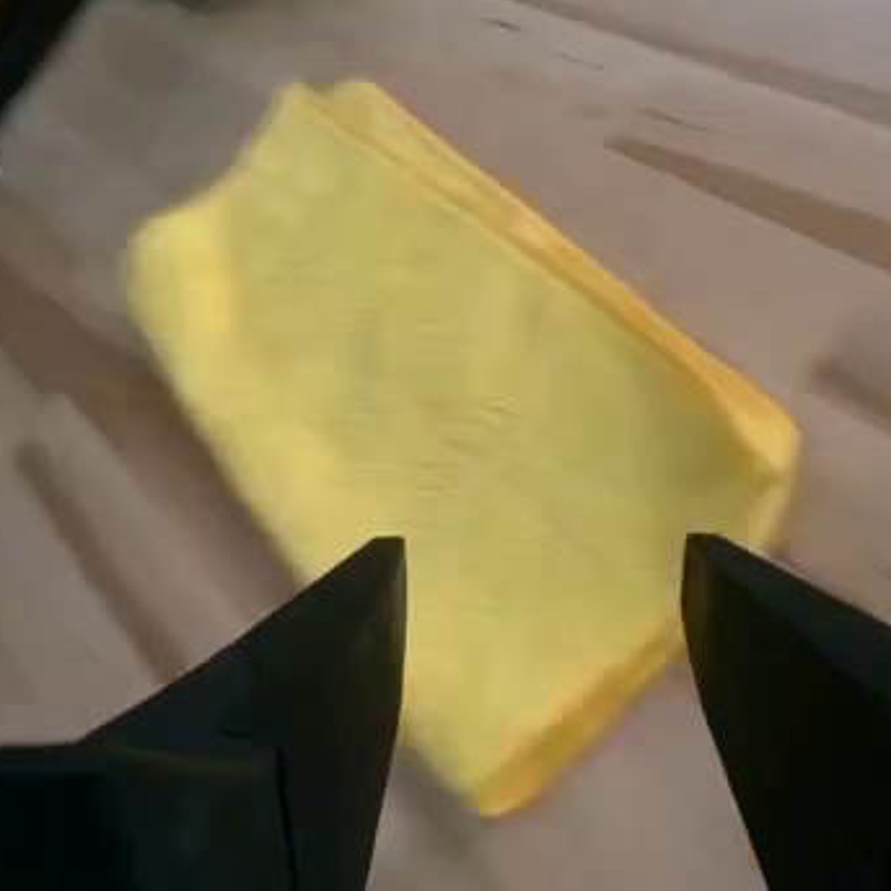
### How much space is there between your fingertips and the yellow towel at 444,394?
202mm

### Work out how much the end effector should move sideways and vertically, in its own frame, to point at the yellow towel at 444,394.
21mm to the left; 41mm down

